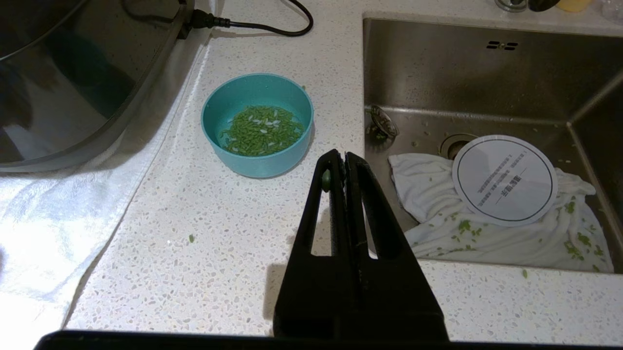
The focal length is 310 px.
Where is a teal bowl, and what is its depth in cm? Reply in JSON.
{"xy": [263, 89], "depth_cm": 35.9}
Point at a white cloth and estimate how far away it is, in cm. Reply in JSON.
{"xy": [558, 242], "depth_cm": 53.6}
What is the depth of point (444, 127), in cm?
64.9
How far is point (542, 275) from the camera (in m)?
0.29
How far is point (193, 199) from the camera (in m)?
0.32
